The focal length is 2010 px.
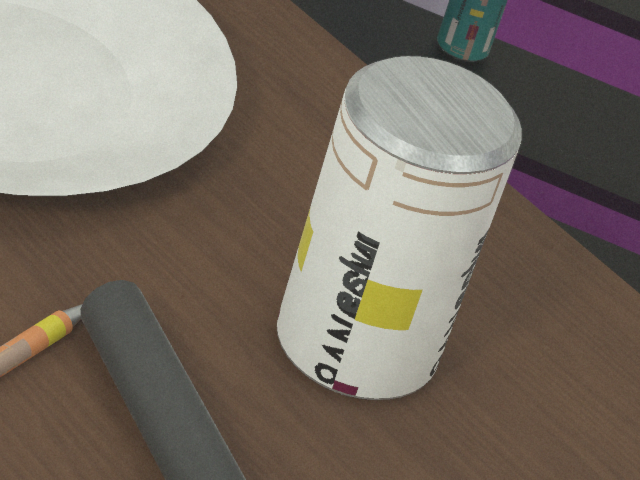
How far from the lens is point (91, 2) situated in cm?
92.2

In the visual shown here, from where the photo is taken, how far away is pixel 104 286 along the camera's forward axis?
29.75 inches

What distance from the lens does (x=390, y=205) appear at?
71.3 cm

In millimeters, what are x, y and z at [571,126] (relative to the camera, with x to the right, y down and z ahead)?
(238, -108, 1908)

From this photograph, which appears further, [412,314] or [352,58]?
[352,58]

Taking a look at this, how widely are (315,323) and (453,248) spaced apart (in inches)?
2.57

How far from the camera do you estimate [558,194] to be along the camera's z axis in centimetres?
215.5

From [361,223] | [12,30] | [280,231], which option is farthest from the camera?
[12,30]

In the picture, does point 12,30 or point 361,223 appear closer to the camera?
point 361,223

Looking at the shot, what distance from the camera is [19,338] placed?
2.446 feet

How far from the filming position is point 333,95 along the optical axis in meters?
0.93

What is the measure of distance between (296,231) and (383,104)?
0.14 metres

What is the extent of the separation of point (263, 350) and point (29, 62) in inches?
7.46

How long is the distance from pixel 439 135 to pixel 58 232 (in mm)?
182

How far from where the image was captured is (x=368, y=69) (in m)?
0.73

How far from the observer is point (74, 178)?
81.4cm

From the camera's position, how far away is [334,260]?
2.427 ft

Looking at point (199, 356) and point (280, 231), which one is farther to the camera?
point (280, 231)

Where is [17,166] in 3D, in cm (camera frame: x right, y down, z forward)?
(-12.4, -3.0, 82.6)

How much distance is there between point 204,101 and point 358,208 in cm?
16.9

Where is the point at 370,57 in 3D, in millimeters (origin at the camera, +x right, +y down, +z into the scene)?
(48, -174, 1918)

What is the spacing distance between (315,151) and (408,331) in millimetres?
162

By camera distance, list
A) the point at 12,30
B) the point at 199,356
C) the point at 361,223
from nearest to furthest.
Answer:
1. the point at 361,223
2. the point at 199,356
3. the point at 12,30
